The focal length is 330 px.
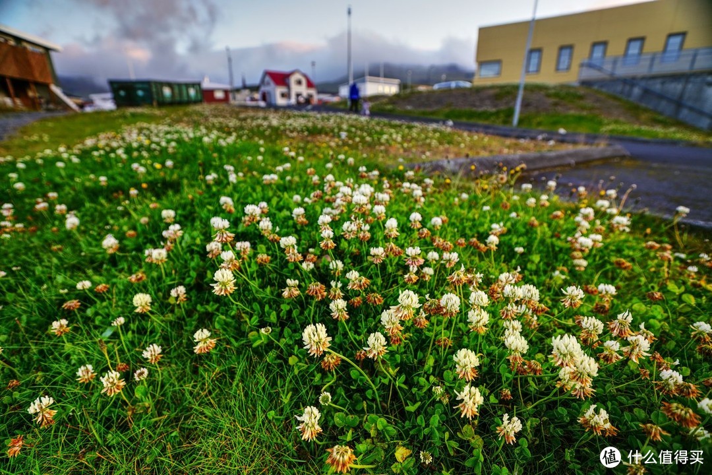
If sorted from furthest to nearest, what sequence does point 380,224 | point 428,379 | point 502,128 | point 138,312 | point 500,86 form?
point 500,86
point 502,128
point 380,224
point 138,312
point 428,379

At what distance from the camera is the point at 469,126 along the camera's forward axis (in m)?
17.0

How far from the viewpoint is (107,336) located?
7.19 ft

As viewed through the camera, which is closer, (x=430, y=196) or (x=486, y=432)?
(x=486, y=432)

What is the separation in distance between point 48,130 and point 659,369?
19125 millimetres

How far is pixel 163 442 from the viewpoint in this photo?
5.60 ft

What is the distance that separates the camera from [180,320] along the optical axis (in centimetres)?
240

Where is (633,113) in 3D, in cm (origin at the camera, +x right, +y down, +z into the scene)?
(1854, -831, 2175)

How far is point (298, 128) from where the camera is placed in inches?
408

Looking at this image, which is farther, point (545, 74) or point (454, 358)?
point (545, 74)

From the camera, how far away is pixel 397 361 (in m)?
1.86

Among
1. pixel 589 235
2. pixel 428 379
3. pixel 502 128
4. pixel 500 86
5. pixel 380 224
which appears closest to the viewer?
pixel 428 379

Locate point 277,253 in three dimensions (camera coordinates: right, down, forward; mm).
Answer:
(-611, 121, 2543)

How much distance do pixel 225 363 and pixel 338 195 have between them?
1627 millimetres

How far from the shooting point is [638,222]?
410cm

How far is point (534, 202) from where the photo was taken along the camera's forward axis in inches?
142

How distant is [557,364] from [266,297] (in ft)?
5.81

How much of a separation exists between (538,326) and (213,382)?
2059mm

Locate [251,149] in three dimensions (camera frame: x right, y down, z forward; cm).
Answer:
(-192, -162, 598)

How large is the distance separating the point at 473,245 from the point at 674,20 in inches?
1883

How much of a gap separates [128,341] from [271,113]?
19.0 meters

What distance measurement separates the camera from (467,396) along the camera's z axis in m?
1.43

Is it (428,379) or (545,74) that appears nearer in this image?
(428,379)
